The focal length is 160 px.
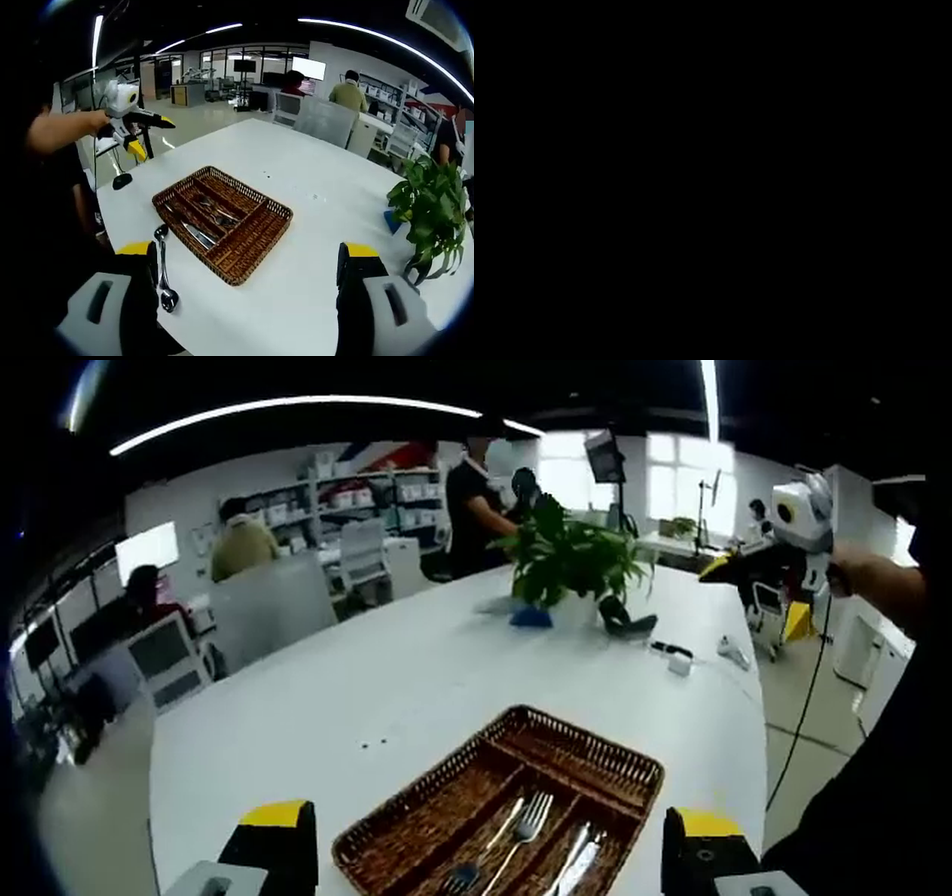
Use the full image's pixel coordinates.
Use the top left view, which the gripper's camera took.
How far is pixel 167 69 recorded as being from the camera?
5478 millimetres

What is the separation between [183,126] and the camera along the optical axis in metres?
3.50

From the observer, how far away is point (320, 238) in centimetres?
39.8

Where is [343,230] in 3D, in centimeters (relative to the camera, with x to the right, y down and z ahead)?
(33.3, 17.1, 40.6)

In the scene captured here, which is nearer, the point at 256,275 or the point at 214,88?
the point at 256,275

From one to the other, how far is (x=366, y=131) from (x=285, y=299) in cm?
272.9

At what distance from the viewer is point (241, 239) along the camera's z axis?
0.40 meters

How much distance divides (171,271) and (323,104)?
4.199ft

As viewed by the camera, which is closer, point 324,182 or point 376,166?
point 324,182

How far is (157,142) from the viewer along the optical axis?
2830mm

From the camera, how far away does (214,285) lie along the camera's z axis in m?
0.30

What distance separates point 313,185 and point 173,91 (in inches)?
231.55

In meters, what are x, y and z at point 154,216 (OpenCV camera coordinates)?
(-0.262, 0.123, 0.454)

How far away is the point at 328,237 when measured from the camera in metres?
0.40

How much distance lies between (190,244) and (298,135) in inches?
36.88

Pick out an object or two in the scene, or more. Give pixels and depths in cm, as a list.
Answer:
- wicker cutlery tray [255, 235]: 41.2 cm

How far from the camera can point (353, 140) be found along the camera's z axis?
210.2cm

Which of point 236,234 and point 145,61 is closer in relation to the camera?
point 236,234
